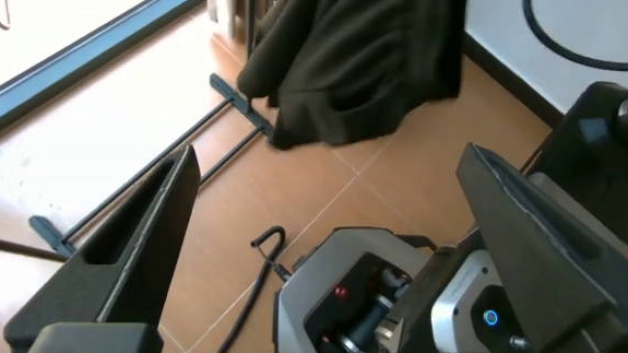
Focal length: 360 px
The distance between the lens and the surface at x=95, y=148 is 1.20 meters.
The picture puts the surface at x=243, y=244 at a depth of 1.21 meters.
The camera sees the surface at x=286, y=196 at a depth of 1.30 meters.
